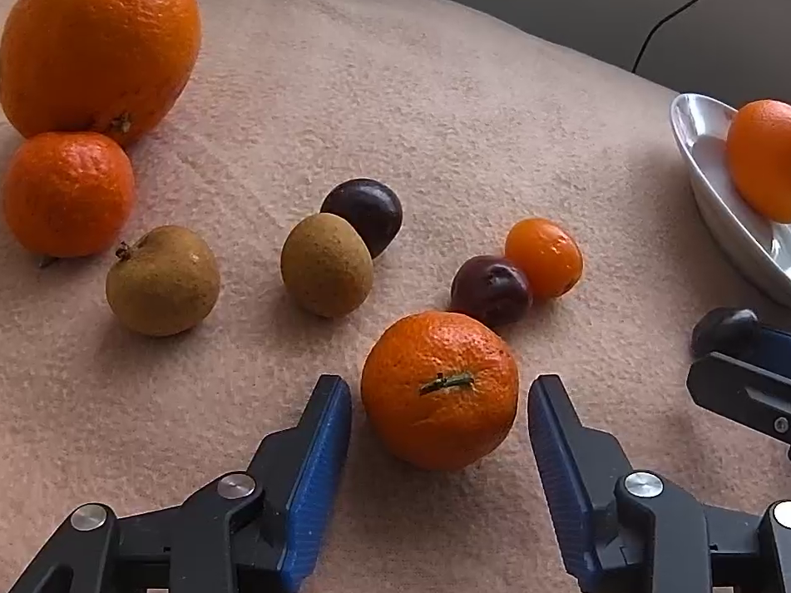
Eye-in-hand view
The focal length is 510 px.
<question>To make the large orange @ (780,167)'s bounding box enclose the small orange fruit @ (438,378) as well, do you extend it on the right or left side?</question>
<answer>left</answer>
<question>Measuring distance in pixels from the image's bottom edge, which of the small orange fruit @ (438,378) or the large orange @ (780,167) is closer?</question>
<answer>the small orange fruit</answer>
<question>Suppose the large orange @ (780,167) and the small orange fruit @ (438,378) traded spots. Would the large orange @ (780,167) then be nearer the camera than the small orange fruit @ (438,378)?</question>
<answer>yes</answer>
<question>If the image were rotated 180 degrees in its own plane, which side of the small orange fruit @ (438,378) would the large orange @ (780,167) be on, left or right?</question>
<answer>left</answer>
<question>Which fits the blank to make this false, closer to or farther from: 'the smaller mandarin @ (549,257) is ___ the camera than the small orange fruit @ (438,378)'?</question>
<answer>closer to</answer>
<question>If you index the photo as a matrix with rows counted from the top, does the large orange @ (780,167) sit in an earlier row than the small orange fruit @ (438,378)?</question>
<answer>yes</answer>
